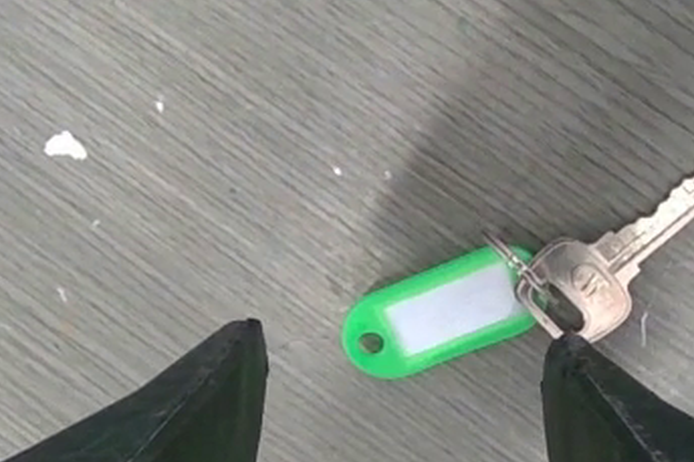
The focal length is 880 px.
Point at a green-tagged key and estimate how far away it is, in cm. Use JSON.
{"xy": [448, 311], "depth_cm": 19.6}
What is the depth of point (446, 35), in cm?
18.9
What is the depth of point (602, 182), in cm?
19.1
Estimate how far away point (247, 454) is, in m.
0.137
